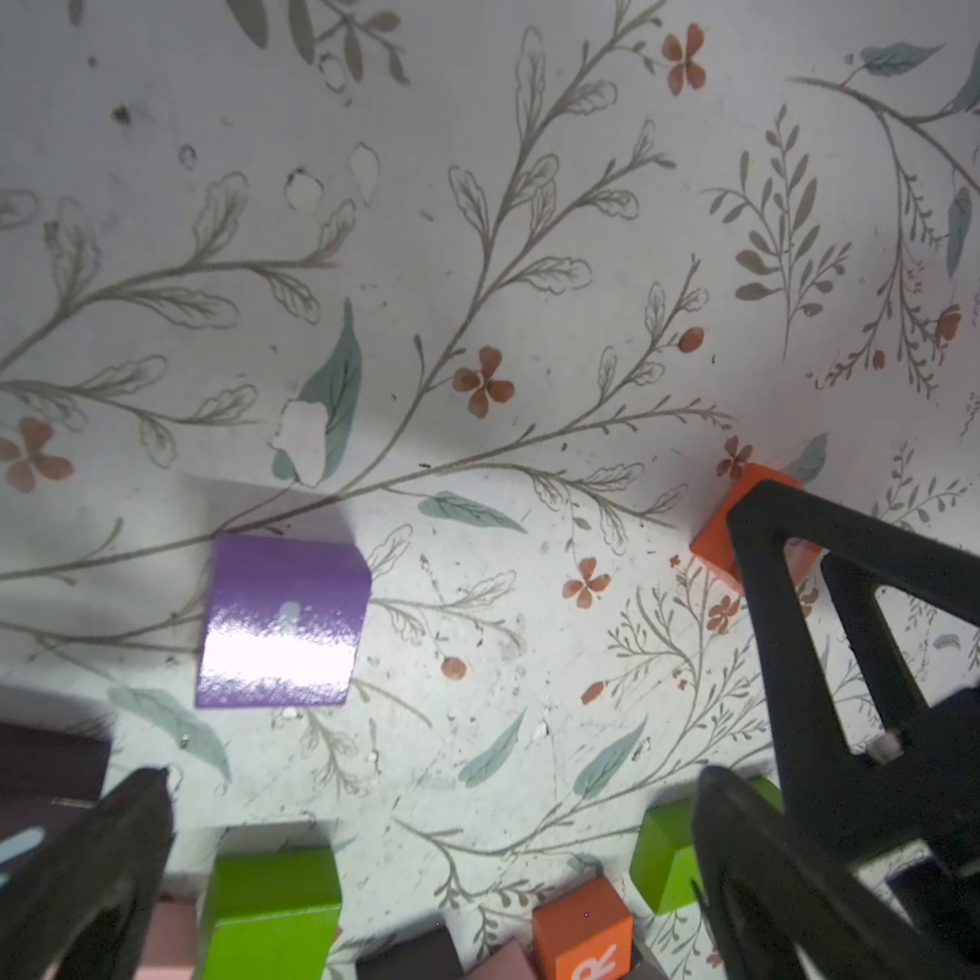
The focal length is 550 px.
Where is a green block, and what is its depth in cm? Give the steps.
Position in the image: (273, 903)
Edge pixels: (203, 914), (338, 914)
Size in the image = 338 − 203 = 135 px
Actual size ≈ 3.0 cm
Distance from the camera = focal length × actual size / size in the image = 550 × 3.0 / 135 = 12.2 cm
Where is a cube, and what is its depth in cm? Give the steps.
Position in the image: (583, 927)
Edge pixels: (532, 928), (632, 928)
Size in the image = 632 − 532 = 100 px
Actual size ≈ 3.3 cm
Distance from the camera = focal length × actual size / size in the image = 550 × 3.3 / 100 = 18.1 cm
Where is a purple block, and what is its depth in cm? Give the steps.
Position in the image: (289, 590)
Edge pixels: (207, 618), (360, 635)
Size in the image = √((360 − 207)² + (635 − 618)²) = 154 px
Actual size ≈ 2.9 cm
Distance from the camera = focal length × actual size / size in the image = 550 × 2.9 / 154 = 10.4 cm
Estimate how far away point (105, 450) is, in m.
0.10
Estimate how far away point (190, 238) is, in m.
0.10
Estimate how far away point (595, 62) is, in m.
0.11
